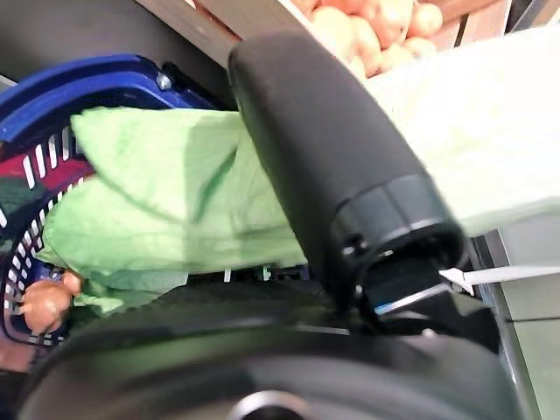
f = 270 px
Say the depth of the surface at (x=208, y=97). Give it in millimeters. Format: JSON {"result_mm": 326}
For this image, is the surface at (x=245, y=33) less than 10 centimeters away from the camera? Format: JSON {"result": false}
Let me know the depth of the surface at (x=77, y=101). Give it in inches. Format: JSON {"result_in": 9.6}
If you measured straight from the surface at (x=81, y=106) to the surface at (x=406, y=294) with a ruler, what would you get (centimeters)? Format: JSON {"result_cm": 31.0}
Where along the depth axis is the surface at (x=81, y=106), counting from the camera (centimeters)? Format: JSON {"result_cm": 25.2}
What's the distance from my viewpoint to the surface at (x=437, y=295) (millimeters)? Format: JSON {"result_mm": 53}
